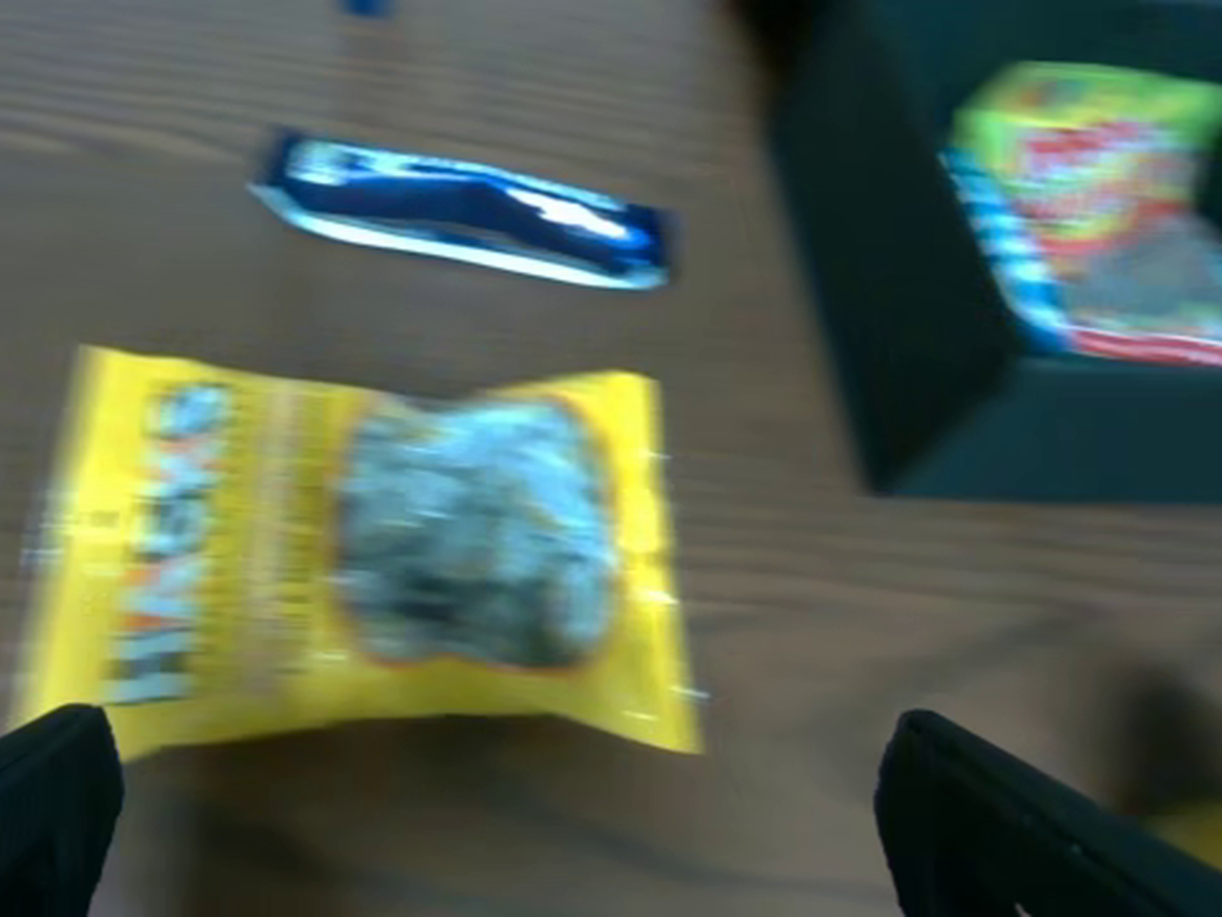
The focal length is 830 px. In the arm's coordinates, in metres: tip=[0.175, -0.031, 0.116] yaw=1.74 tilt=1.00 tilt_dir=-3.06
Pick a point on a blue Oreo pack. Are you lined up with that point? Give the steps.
Blue Oreo pack: pixel (370, 194)
Spot straight below the gripper: (411, 859)
Gap right in the picture: about -0.029 m
Gap up in the picture: about 0.207 m
Picture right, in the arm's axes = (cos(yaw), sin(yaw)) = (cos(1.74), sin(1.74)) = (-0.168, 0.986)
Picture up, in the arm's axes = (-sin(yaw), cos(yaw)) = (-0.986, -0.168)
Move = gap right * picture right + gap up * picture up = -0.029 * (-0.168, 0.986) + 0.207 * (-0.986, -0.168) = (-0.199, -0.063) m
New position = tip + move = (0.175, -0.031) + (-0.199, -0.063) = (-0.024, -0.094) m
Length of the move = sqrt((-0.199)^2 + (-0.063)^2) = 0.209 m
Lined up (within 0.02 m)? 0.209 >= 0.02, so no
